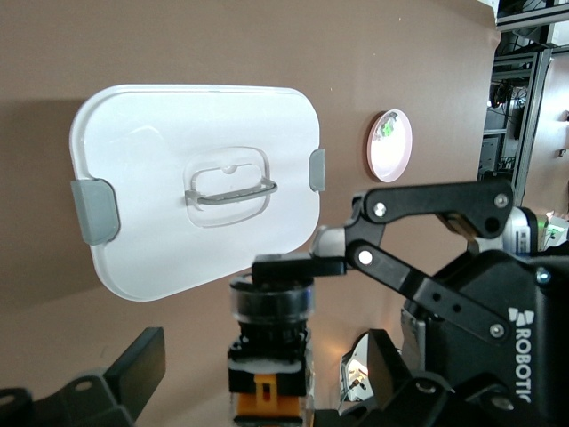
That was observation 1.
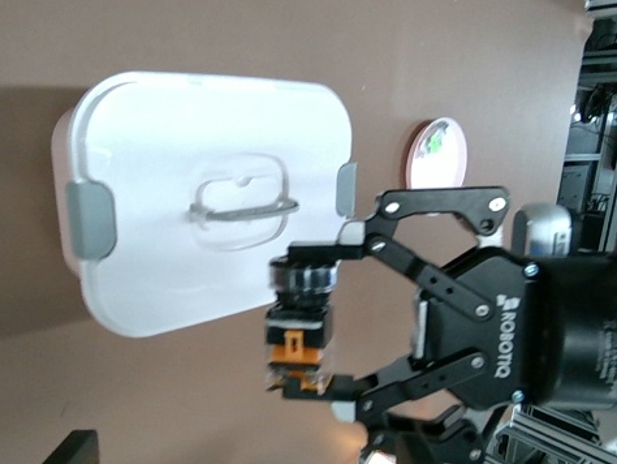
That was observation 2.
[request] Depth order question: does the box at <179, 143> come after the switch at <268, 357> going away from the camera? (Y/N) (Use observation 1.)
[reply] Y
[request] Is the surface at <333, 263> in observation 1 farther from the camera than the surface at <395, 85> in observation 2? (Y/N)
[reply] N
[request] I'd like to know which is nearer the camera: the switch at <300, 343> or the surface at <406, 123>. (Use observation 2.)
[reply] the switch at <300, 343>
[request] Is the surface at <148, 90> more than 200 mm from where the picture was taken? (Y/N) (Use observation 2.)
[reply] Y
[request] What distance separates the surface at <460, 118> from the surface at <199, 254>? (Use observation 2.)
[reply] ~729 mm
